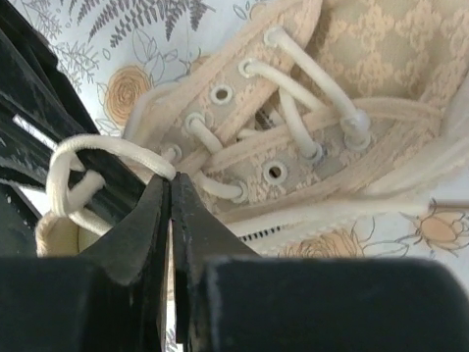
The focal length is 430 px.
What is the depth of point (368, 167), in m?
0.151
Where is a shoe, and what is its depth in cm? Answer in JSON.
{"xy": [376, 75], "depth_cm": 16.5}
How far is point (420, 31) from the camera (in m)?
0.151
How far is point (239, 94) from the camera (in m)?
0.166
